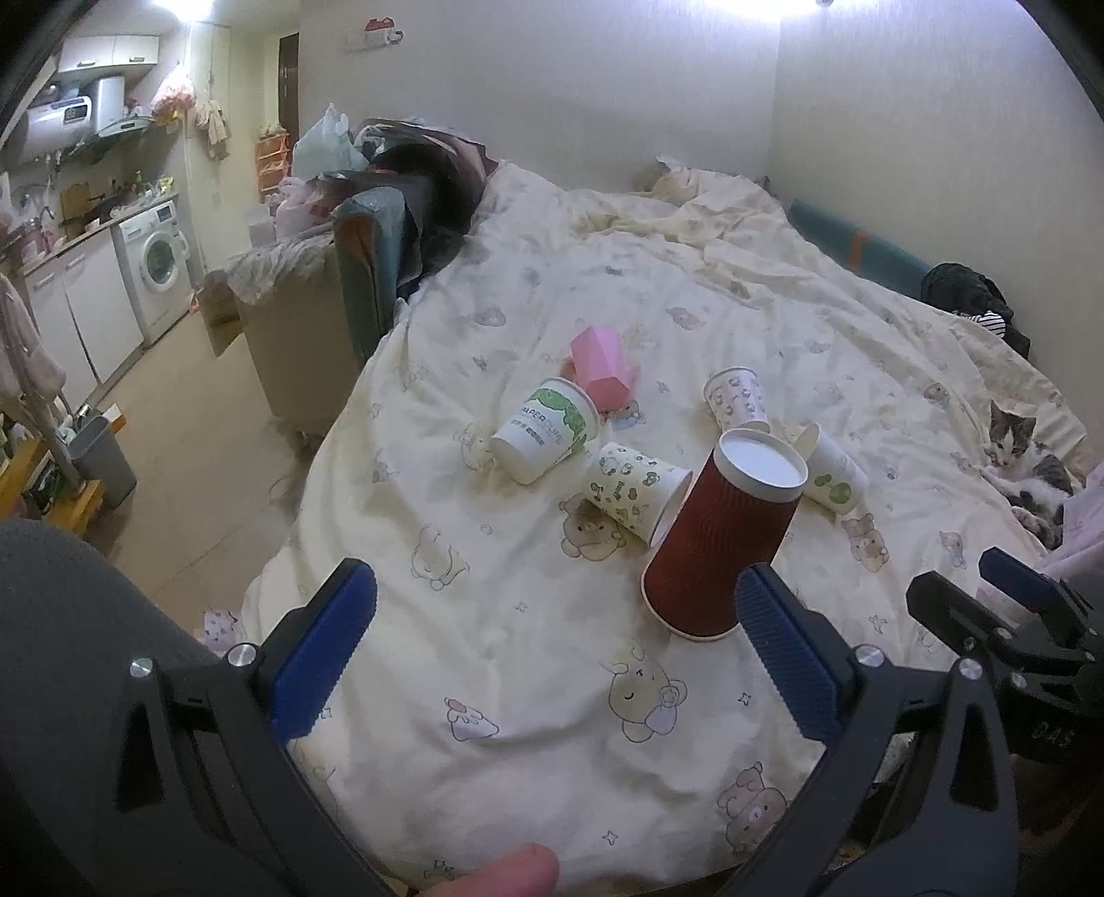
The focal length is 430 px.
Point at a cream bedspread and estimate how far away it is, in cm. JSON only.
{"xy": [539, 642], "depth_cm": 24.5}
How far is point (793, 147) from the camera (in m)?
1.30
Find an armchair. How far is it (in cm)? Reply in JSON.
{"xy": [325, 277], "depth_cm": 70.0}
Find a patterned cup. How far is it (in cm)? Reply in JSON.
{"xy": [639, 490], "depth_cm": 31.4}
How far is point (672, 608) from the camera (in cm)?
26.5
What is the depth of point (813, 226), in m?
1.27
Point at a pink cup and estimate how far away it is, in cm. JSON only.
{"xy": [601, 363], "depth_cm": 46.4}
